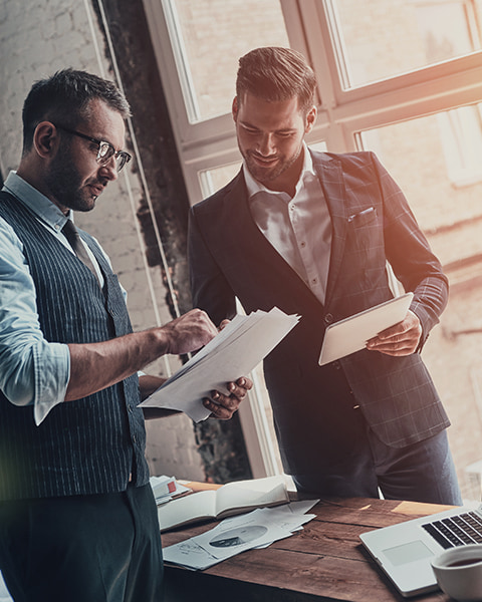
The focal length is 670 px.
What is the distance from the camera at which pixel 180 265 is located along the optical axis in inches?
131

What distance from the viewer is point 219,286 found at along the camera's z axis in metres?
2.15

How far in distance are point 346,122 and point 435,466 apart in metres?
1.41

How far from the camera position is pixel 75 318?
1490 mm

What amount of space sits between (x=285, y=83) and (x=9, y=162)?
2.28 m

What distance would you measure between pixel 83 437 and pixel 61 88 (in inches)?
33.5

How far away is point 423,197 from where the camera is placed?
2.72 meters

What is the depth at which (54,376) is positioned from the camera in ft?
4.30

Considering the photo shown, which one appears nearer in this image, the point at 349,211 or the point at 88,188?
the point at 88,188

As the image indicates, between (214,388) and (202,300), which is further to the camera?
(202,300)

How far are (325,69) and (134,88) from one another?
1.03 meters

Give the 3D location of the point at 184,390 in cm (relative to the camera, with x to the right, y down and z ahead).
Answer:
(-13, 21, 158)

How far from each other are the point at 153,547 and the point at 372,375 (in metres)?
0.79

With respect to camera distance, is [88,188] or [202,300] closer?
[88,188]

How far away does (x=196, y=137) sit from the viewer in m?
3.22

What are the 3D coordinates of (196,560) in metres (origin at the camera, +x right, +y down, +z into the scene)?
(-0.12, 0.68, 1.77)

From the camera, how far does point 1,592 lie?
238 centimetres

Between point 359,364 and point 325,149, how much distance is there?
1.16 m

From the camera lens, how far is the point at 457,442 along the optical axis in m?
2.76

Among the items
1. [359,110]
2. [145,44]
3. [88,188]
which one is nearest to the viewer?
[88,188]

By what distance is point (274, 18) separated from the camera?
2887 mm

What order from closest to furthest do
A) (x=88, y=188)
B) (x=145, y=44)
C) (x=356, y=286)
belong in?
(x=88, y=188) → (x=356, y=286) → (x=145, y=44)

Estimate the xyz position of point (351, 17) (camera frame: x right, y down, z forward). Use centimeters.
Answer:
(44, -112, 266)
